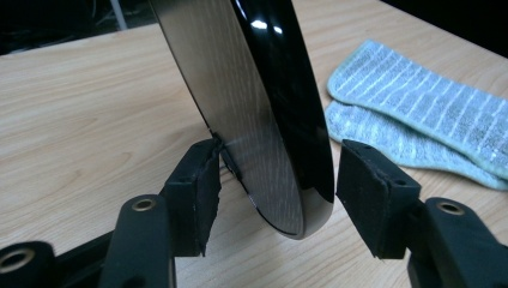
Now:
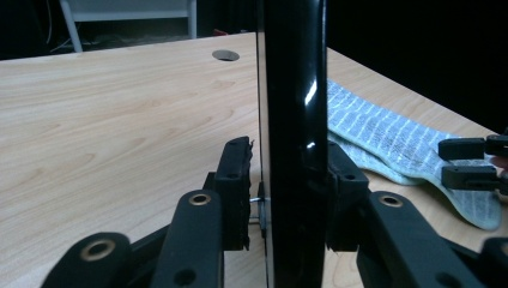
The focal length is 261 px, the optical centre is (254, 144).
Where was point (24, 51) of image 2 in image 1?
[73, 27]
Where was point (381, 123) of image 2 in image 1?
[468, 108]
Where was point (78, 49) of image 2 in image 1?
[121, 22]
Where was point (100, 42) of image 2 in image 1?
[140, 11]
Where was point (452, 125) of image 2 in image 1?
out of view
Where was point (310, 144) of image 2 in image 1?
moved
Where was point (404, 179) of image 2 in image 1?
[500, 183]
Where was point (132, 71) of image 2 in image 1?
[167, 51]
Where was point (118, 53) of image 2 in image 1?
[152, 30]
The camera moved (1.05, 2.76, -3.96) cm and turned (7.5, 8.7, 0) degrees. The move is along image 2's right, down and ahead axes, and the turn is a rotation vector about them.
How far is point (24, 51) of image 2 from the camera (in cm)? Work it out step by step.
Same point in image 1: (73, 27)
Lens distortion: small
Corrected for the turn = (73, 27) rotated by (-7.5, -8.7, 0) degrees = (19, 54)
Shift in x = 19 - 24 = -5 px, too small to triangulate
Depth ~ 123.3 cm
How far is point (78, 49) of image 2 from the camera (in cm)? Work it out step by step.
Same point in image 1: (121, 22)
Lens distortion: small
Corrected for the turn = (121, 22) rotated by (-7.5, -8.7, 0) degrees = (76, 52)
Shift in y = 52 - 49 = 3 px, too small to triangulate
Depth ~ 149.7 cm
